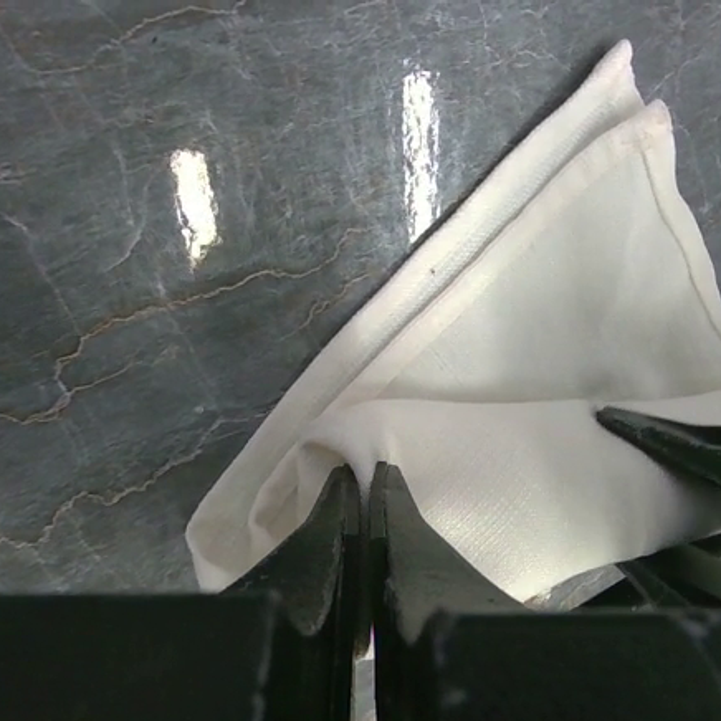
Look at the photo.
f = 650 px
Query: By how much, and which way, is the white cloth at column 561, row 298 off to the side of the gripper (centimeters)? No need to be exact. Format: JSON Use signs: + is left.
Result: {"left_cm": -6}
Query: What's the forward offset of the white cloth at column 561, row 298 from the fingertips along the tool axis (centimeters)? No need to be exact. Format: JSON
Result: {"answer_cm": 7}
